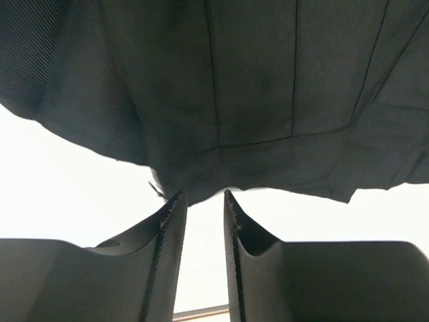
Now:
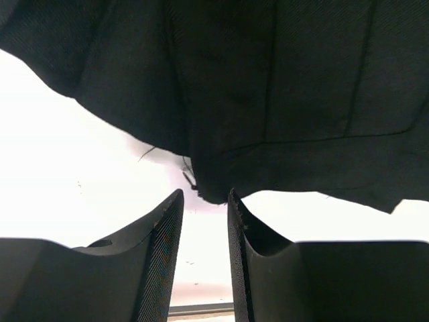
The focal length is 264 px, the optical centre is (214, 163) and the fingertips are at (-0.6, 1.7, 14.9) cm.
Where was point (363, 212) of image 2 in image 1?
[322, 204]
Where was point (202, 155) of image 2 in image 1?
[163, 163]
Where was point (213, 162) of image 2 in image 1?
[174, 169]
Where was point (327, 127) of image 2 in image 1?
[276, 129]
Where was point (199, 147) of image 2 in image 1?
[159, 156]
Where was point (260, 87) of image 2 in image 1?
[209, 98]
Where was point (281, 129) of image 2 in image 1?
[234, 134]
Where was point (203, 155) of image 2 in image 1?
[164, 163]
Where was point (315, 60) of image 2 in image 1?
[255, 71]
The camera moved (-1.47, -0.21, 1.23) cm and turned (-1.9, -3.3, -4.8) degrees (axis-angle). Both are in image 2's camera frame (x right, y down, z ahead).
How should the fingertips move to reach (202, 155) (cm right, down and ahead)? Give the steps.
In image 1: (163, 163)
Lens distortion: small
Without the rotation = (163, 163) rotated by (1.9, 3.3, 4.8) degrees = (179, 151)
Parallax in x = 179 − 202 = -23 px
Pixels from centre = 179 − 214 = -35 px
Depth = (focal length × move right − pixels from centre × move ahead) ÷ parallax = (264 × (-1.47) − (-35) × 1.23) ÷ (-23) = (-388.08 − (-43.05)) ÷ (-23) = -345.03 ÷ (-23) = 15.0 cm
Right of the camera = (x − centre x) × depth ÷ focal length = (202 − 214) × 15.0 ÷ 264 = -0.7 cm
Down from the camera = (y − centre y) × depth ÷ focal length = (155 − 163) × 15.0 ÷ 264 = -0.5 cm
Offset = (right, down, depth) − fingertips = (-0.7, -0.5, 15.0) − (-0.6, 1.7, 14.9) = (-0.1, -2.2, 0.1) cm
Between the fingers? no
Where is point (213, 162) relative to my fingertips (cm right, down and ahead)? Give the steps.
In image 1: (174, 169)
Lens distortion: small
Without the rotation = (174, 169) rotated by (1.9, 3.3, 4.8) degrees = (189, 158)
Parallax in x = 189 − 213 = -24 px
Pixels from centre = 189 − 214 = -25 px
Depth = (focal length × move right − pixels from centre × move ahead) ÷ parallax = (264 × (-1.47) − (-25) × 1.23) ÷ (-24) = (-388.08 − (-30.75)) ÷ (-24) = -357.33 ÷ (-24) = 14.9 cm
Right of the camera = (x − centre x) × depth ÷ focal length = (213 − 214) × 14.9 ÷ 264 = -0.1 cm
Down from the camera = (y − centre y) × depth ÷ focal length = (162 − 163) × 14.9 ÷ 264 = -0.1 cm
Offset = (right, down, depth) − fingertips = (-0.1, -0.1, 14.9) − (-0.6, 1.7, 14.9) = (0.5, -1.8, 0.0) cm
Between the fingers? maybe
